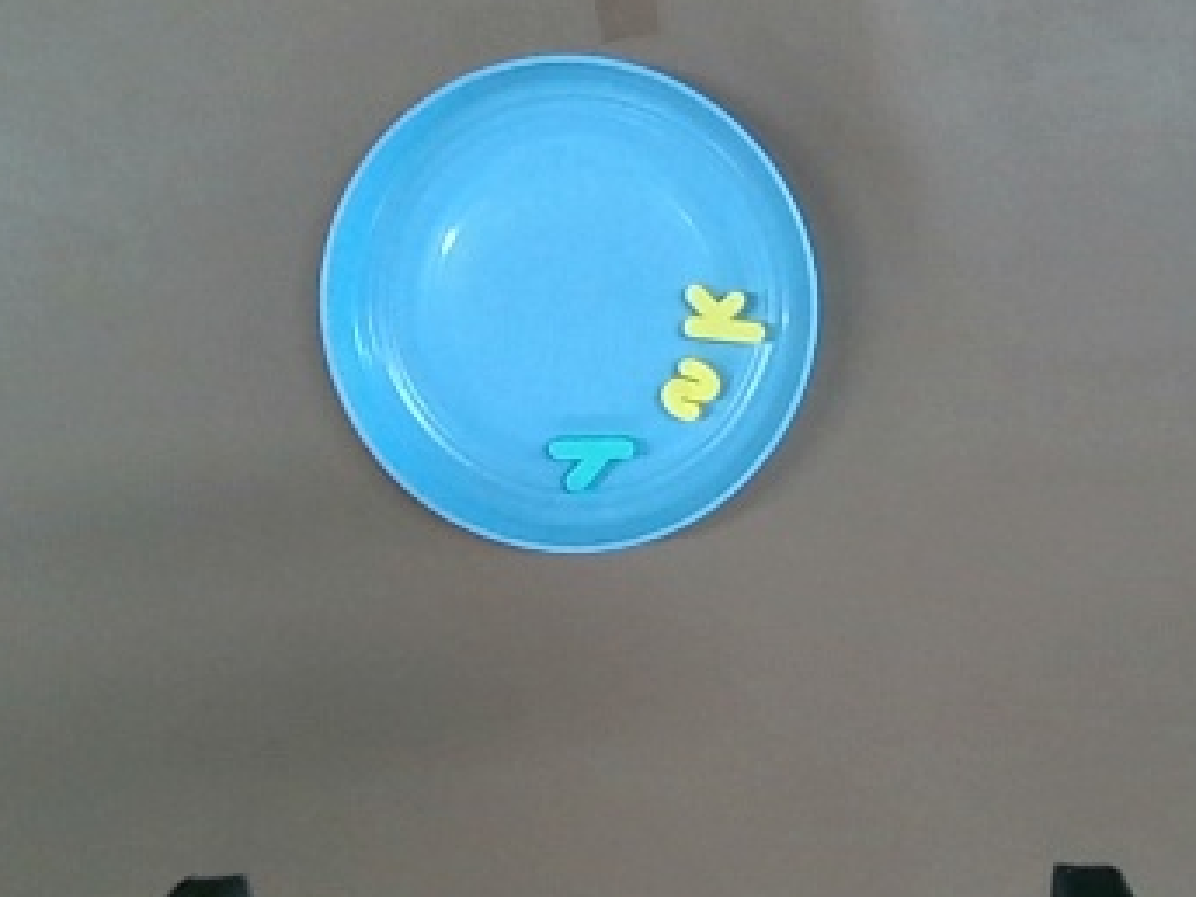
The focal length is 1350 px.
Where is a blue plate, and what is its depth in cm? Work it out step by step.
Pixel: (551, 363)
Opposite edges: (321, 304), (815, 304)
Size in the image = 815 - 321 = 494 px
Physical size ≈ 19.7 cm
Distance from the camera = focal length · physical size / size in the image = 1350 · 19.7 / 494 = 53.8 cm
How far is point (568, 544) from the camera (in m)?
0.550
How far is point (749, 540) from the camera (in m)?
0.572
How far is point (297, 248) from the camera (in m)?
0.556
